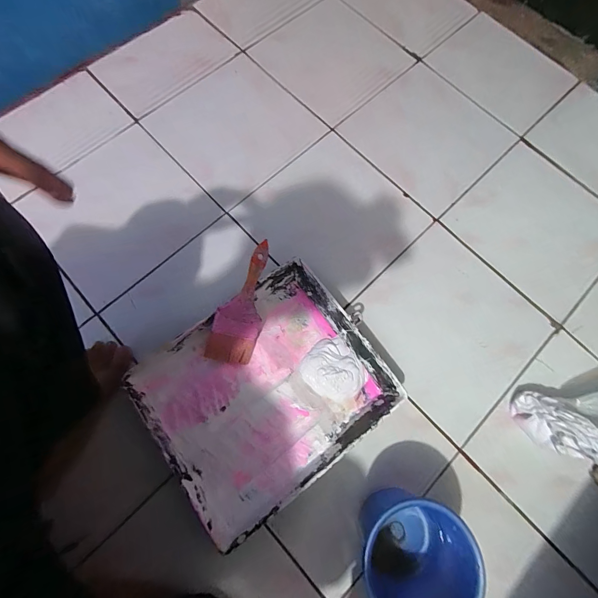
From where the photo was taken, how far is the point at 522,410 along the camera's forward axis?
0.549 meters

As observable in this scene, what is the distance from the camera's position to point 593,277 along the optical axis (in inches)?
23.95

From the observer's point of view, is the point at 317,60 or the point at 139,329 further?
the point at 317,60

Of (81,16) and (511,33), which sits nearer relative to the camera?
(81,16)

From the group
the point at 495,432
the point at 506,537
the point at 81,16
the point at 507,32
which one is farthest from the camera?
the point at 507,32

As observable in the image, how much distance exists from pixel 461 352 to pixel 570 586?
1.335ft

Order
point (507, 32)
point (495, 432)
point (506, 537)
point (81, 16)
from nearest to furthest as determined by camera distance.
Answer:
point (506, 537)
point (495, 432)
point (81, 16)
point (507, 32)

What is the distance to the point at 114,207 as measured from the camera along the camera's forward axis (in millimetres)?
642

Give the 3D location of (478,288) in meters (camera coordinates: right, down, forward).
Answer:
(0.340, -0.022, 0.610)

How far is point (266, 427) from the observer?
526 mm

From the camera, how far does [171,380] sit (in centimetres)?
53.4

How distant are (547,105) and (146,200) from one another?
3.061ft

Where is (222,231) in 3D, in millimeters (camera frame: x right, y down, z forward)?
(-153, -136, 638)

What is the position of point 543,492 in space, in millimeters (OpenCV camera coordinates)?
(399, 315, 542)

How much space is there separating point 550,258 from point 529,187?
0.473ft

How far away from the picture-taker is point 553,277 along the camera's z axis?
24.38 inches

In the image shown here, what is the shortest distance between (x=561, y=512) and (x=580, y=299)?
366mm

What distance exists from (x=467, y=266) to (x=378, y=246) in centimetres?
17.6

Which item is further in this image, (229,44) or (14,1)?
(229,44)

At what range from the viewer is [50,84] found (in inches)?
27.21

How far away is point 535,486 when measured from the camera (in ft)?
1.790

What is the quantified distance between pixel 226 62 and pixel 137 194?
378 millimetres

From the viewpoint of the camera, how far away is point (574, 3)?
99.8 centimetres
